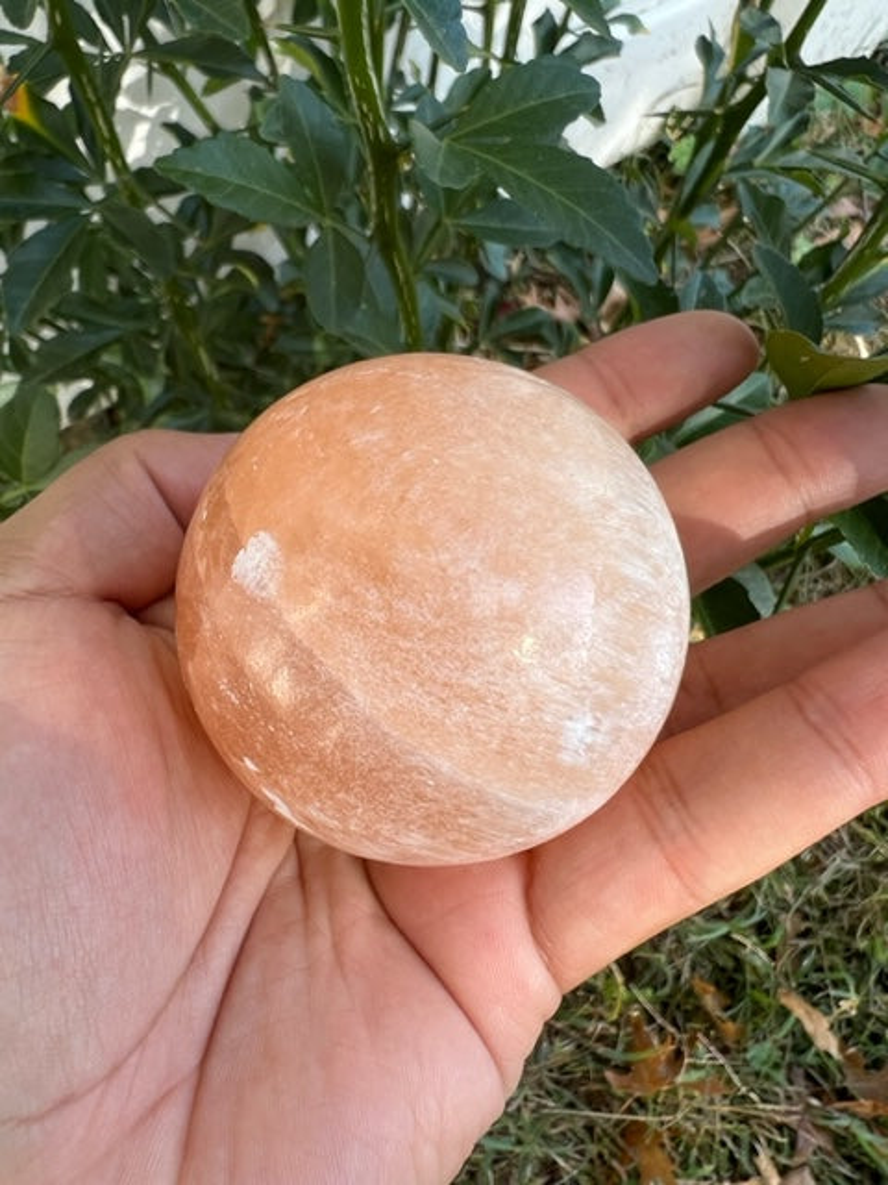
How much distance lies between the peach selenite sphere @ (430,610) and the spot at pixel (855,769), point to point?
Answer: ~7.0 centimeters
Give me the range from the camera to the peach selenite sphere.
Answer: 21.9 centimeters.
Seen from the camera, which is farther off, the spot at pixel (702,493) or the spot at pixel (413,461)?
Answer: That's the spot at pixel (702,493).
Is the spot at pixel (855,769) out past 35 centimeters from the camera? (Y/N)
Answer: N
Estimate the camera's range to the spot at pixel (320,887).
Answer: Approximately 26.2 centimeters.
